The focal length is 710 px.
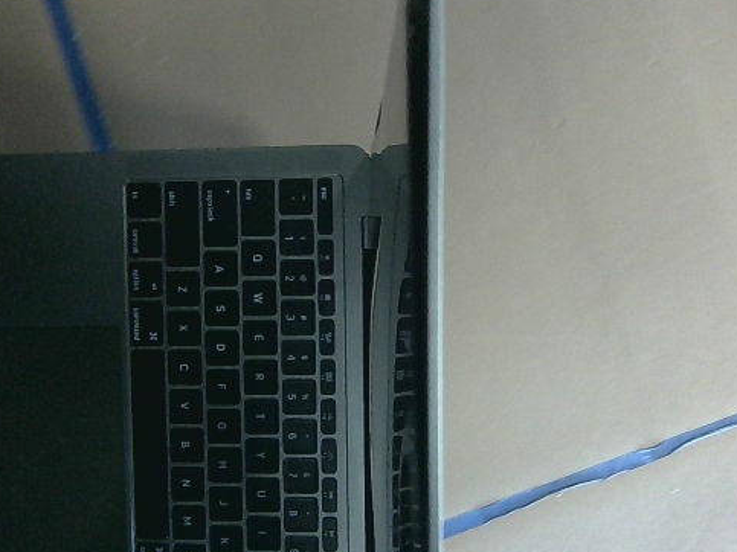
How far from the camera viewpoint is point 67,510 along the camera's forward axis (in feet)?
0.94

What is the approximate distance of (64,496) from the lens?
285mm

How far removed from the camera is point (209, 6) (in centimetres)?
38.3

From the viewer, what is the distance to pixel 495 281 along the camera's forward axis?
0.40 meters

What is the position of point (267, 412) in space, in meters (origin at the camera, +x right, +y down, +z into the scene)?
(-0.039, 0.053, 0.274)

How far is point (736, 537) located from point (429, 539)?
0.38 m

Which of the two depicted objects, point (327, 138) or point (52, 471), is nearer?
point (52, 471)

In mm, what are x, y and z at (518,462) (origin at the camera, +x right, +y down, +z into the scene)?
(85, 106, 397)

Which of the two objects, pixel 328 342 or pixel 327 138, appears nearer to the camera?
pixel 328 342

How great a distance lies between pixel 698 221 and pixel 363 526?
10.66 inches

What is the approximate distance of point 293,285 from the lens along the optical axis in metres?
0.27

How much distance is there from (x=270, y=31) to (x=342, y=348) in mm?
200

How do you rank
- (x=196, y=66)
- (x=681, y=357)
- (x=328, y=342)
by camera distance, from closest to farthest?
(x=328, y=342)
(x=196, y=66)
(x=681, y=357)

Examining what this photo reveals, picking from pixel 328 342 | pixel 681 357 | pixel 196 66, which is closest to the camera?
pixel 328 342

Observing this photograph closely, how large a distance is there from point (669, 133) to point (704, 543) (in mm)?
241

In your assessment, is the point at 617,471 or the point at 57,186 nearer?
the point at 57,186

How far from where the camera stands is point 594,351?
40.3 centimetres

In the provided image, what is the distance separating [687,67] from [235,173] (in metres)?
0.28

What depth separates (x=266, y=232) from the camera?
276mm

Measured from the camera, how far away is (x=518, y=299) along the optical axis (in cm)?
39.9

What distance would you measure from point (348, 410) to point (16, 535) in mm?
148

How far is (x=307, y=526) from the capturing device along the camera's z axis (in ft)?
0.89

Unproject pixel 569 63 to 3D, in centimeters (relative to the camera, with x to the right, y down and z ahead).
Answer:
(11.3, -12.0, 40.4)
